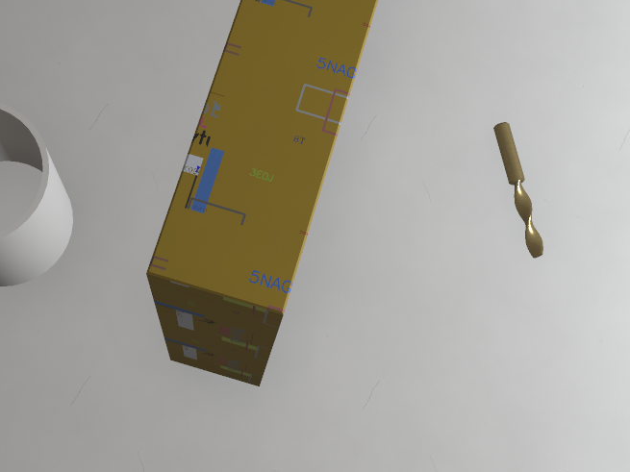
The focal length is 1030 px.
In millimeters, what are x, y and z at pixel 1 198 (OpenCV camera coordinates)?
(-176, -21, 578)

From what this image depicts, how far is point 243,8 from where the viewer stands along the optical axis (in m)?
0.396

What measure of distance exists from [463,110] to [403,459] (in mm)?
211

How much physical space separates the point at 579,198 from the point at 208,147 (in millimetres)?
307

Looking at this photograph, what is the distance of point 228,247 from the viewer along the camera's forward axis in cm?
37.1

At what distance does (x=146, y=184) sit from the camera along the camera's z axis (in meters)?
0.592

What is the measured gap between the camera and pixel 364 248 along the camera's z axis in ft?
1.950

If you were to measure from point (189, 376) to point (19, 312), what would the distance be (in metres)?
0.100

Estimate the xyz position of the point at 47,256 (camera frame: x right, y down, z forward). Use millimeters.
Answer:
(-144, 11, 556)

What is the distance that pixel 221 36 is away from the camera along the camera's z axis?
24.46 inches

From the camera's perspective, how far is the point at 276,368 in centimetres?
57.1

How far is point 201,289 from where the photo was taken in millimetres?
366

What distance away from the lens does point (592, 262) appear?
60.5cm

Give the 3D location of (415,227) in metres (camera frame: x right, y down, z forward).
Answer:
(0.059, -0.005, 0.601)

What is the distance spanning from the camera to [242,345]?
454 mm

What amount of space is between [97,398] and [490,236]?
0.241 m

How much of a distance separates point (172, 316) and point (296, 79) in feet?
0.381
